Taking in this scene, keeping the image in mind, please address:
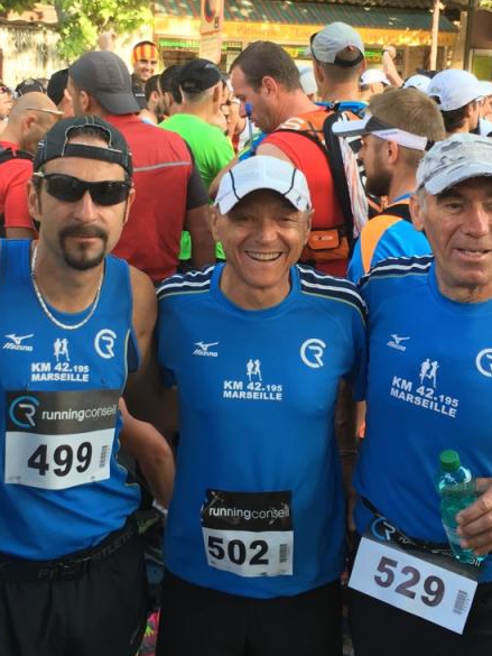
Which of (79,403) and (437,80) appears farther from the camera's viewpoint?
(437,80)

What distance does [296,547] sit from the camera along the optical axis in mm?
2418

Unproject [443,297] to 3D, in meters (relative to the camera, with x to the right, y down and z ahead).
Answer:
(0.55, -0.09, 2.36)

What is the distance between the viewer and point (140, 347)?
7.97ft

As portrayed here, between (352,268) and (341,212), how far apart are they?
0.65 meters

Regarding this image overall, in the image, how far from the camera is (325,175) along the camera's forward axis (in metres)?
3.69

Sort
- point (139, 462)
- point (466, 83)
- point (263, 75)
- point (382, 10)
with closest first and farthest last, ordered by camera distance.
point (139, 462), point (263, 75), point (466, 83), point (382, 10)

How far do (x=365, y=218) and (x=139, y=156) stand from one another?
122 cm

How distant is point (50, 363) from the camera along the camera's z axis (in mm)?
2247

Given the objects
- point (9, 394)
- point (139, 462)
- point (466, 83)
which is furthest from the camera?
point (466, 83)

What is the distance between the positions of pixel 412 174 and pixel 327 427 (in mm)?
1274

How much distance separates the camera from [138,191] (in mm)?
4179

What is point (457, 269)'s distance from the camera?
2295 millimetres

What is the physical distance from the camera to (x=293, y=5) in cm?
1977

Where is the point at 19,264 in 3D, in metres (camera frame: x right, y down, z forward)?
(-0.64, -0.18, 2.29)

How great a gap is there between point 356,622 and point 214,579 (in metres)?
0.44

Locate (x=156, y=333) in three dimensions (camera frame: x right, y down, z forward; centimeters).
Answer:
(-27, 1, 249)

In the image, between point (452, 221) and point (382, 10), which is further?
point (382, 10)

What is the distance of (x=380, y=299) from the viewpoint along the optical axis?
8.13ft

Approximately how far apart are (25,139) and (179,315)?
2.60 m

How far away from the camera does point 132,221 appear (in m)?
4.23

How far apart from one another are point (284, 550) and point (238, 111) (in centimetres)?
621

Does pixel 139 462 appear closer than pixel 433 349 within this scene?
No
